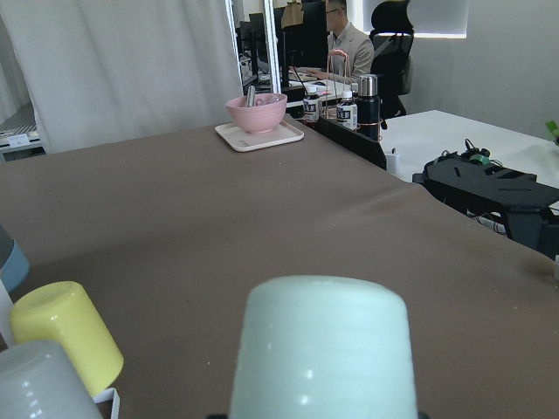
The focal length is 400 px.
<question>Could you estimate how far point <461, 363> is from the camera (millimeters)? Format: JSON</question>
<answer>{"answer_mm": 423}</answer>
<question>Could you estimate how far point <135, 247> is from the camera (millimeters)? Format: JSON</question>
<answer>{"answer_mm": 716}</answer>
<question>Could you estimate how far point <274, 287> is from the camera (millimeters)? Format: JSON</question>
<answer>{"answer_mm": 133}</answer>
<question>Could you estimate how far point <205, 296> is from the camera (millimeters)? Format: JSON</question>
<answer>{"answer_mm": 572}</answer>
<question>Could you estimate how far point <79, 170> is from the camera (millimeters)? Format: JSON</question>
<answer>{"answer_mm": 1150}</answer>
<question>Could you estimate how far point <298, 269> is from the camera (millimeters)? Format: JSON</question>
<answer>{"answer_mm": 608}</answer>
